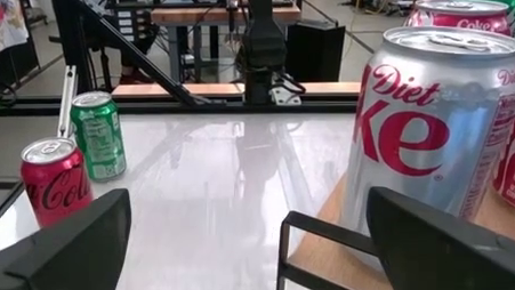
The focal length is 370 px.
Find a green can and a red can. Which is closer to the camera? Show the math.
Green can: at (94, 113), depth ≈ 51.3 cm
Red can: at (53, 160), depth ≈ 38.2 cm
Comparison: 38.2 < 51.3
Closer: red can
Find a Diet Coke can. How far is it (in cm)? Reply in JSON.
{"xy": [441, 96], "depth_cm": 14.7}
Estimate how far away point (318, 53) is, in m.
2.908
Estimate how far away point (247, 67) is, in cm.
75.5
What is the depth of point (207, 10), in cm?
230.2
